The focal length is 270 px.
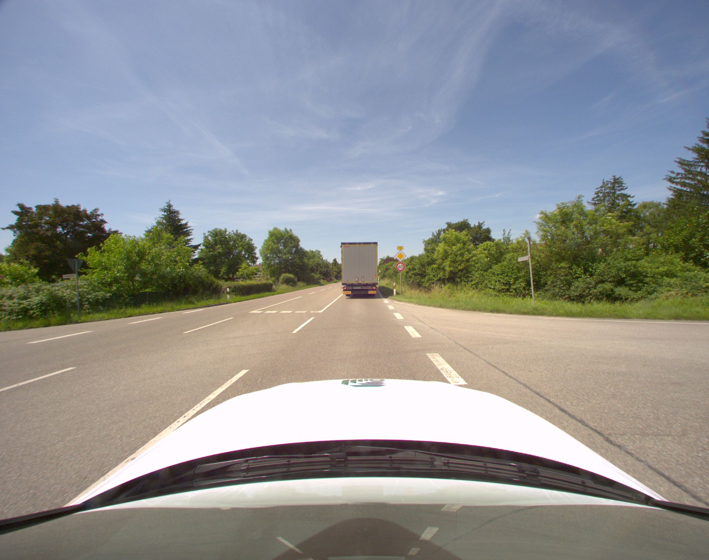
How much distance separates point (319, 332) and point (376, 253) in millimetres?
11448

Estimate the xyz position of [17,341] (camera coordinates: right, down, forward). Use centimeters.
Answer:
(-968, 177, 752)

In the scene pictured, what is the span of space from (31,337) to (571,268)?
2173cm

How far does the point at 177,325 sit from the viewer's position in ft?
30.5

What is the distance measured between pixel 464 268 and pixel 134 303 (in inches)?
887

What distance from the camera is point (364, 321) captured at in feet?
29.9

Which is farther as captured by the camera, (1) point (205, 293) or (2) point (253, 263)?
(2) point (253, 263)

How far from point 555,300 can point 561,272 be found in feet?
8.67

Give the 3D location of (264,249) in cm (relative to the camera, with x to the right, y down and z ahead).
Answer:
(-1725, -519, 4808)

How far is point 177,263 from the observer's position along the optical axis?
58.9 feet

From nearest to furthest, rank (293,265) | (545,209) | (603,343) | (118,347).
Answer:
(603,343), (118,347), (545,209), (293,265)

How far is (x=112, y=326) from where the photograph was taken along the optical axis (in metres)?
9.63

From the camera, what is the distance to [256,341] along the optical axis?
6.45 metres

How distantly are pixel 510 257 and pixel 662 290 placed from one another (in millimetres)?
8025

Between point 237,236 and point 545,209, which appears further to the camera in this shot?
point 237,236

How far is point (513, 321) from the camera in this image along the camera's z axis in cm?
847

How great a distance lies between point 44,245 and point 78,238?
3.02 m

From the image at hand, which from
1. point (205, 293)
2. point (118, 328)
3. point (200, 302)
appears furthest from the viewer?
point (205, 293)

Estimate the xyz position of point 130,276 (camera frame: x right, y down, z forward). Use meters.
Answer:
(-13.83, -0.12, 16.02)

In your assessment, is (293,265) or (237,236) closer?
(293,265)

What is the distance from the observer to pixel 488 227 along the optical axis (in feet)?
200

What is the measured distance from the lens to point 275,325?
8709 mm

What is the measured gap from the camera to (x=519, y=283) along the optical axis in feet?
53.7
